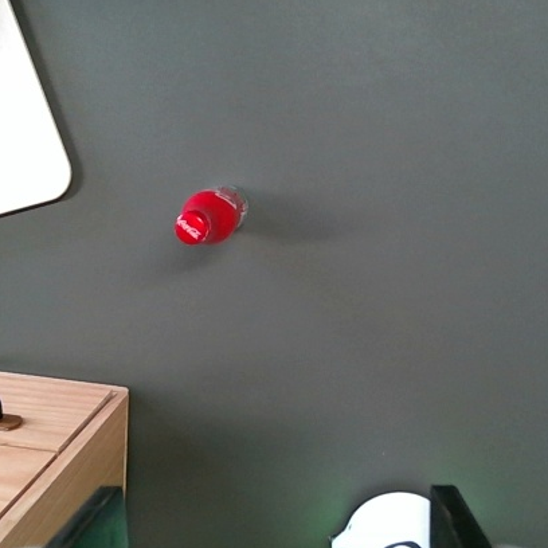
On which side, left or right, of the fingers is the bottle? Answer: I'm going with left.
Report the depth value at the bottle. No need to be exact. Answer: Approximately 48 cm.
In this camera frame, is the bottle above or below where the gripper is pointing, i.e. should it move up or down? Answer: Move the hand up.
